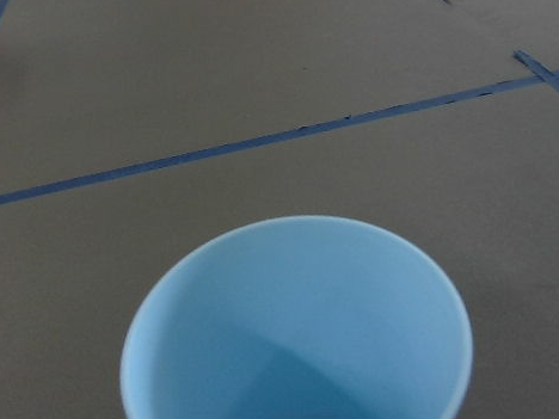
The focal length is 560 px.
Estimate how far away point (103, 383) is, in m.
0.22
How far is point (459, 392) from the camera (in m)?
0.11
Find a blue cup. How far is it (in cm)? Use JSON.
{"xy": [298, 358], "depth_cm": 17.7}
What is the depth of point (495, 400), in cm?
19.6
